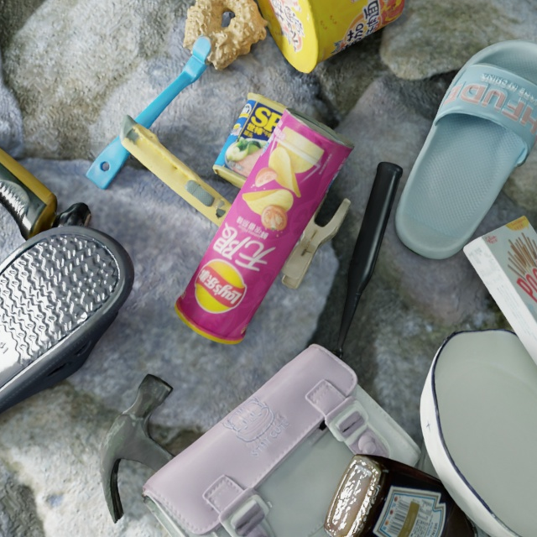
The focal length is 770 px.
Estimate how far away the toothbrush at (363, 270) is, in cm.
74.5
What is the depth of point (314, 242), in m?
0.72
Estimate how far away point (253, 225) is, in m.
0.65
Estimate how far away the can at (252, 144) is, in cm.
75.0
